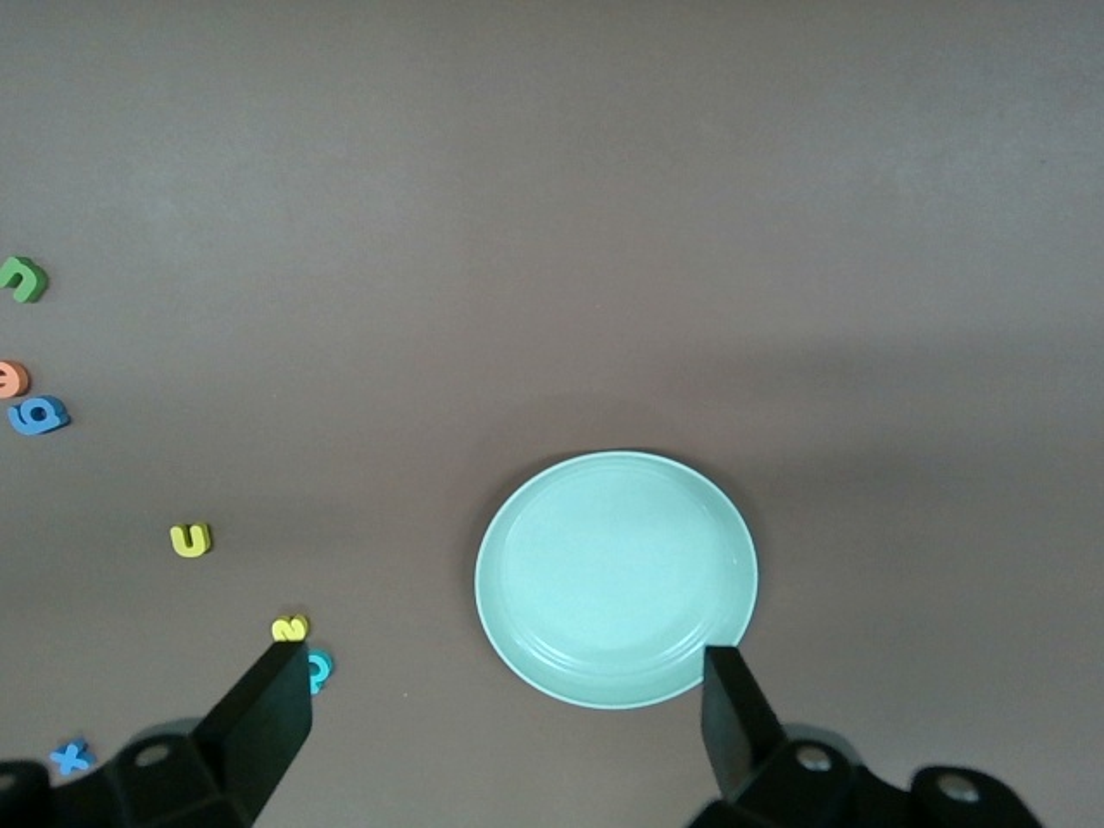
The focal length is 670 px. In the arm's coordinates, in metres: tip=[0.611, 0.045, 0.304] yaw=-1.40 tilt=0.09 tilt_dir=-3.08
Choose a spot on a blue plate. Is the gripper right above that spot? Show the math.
Blue plate: at (614, 568)
Going straight down, the gripper lands at: (540, 413)
Error right in the picture ~ 0.053 m
Error up in the picture ~ -0.115 m
Picture right, in the arm's axes = (cos(yaw), sin(yaw)) = (cos(-1.40), sin(-1.40)) = (0.170, -0.985)
Picture up, in the arm's axes = (-sin(yaw), cos(yaw)) = (0.985, 0.170)
Move = error right * picture right + error up * picture up = 0.053 * (0.170, -0.985) + (-0.115) * (0.985, 0.170) = (-0.104, -0.072) m
Target = tip + move = (0.611, 0.045) + (-0.104, -0.072) = (0.507, -0.027) m
Length of the move = sqrt((-0.104)**2 + (-0.072)**2) = 0.126 m
Lined up (within 0.02 m)? 0.126 >= 0.02, so no
